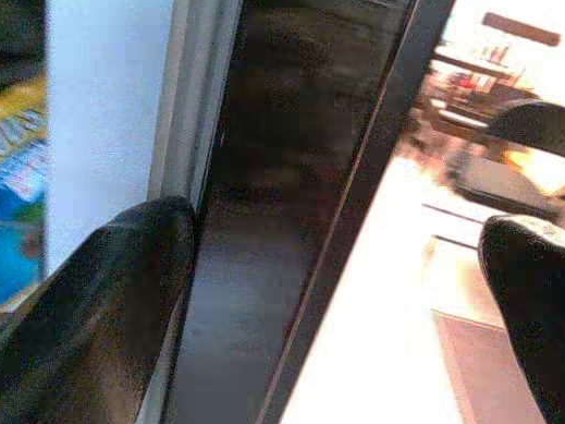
(1) Please verify whether the lens is less than 6 centimetres from the spot at (x=59, y=126). Return JSON.
Solution: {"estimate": false}
(2) Please verify whether the lens is less than 3 centimetres from the spot at (x=148, y=292). Return JSON.
Solution: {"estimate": false}
(3) Please verify whether the lens is less than 6.4 centimetres from the spot at (x=250, y=290). Return JSON.
Solution: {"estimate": false}
(4) Please verify whether the lens is less than 7 centimetres from the spot at (x=260, y=313). Return JSON.
Solution: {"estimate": false}
(5) Please verify whether the lens is less than 16 centimetres from the spot at (x=269, y=43). Return JSON.
Solution: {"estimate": true}
(6) Please verify whether the lens is less than 6.7 centimetres from the spot at (x=322, y=218). Return JSON.
Solution: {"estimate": false}
(7) What depth would a depth sensor at the camera report for the spot at (x=167, y=158)? Give it in cm. Return JSON.
Solution: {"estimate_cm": 9.2}
